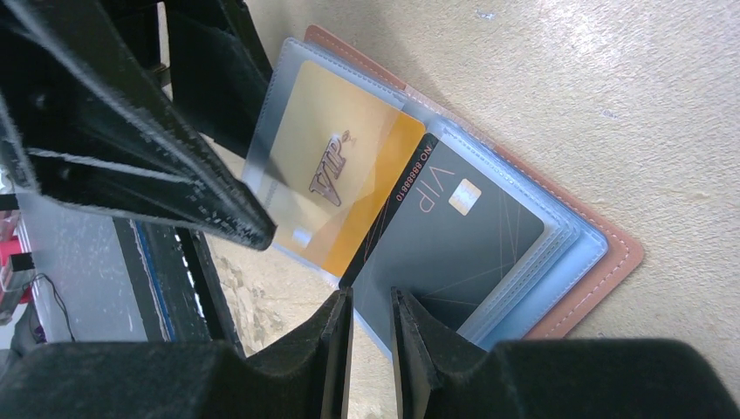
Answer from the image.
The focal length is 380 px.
Pulling the brown-pink leather card holder at pixel (620,261) to centre it in the picture: is the trailing edge its left or right side?
1. right
2. left
1
If the goal is to get the brown-pink leather card holder at pixel (620,261) nearer the photo's vertical midline, should I tap its right or left side?
1. right
2. left
1
